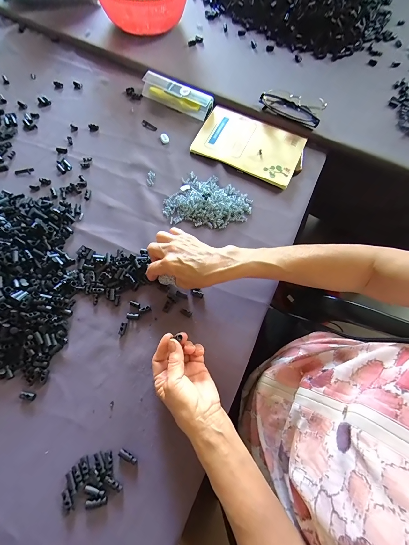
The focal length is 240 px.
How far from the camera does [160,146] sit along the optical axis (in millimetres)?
502

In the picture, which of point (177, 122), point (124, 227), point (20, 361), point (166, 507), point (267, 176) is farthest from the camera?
point (177, 122)

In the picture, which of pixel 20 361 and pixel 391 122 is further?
pixel 391 122

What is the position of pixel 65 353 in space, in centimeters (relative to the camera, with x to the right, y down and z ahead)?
(-20.3, 11.9, 35.7)

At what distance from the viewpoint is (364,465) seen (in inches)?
7.99

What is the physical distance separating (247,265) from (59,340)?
29.3 centimetres

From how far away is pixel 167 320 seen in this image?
15.02 inches

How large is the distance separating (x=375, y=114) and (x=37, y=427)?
87.6 cm

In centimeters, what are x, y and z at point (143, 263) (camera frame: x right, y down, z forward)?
(-9.9, -1.4, 39.4)

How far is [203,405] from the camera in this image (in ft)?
0.945

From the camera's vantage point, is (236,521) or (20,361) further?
(20,361)

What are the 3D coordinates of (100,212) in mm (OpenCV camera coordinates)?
(-189, -109, 442)

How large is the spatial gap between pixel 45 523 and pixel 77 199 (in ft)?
1.510

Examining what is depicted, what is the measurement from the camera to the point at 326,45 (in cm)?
59.7

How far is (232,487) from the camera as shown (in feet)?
0.860

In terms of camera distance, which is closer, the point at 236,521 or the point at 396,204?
the point at 236,521

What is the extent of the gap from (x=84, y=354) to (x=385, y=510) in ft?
1.184

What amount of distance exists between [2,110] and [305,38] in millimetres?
717

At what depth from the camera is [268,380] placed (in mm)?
368

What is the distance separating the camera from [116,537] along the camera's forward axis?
0.288 m

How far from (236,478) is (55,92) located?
0.773 meters

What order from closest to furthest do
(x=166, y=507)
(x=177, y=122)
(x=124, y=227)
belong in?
(x=166, y=507), (x=124, y=227), (x=177, y=122)

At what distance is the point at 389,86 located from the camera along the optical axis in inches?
22.78
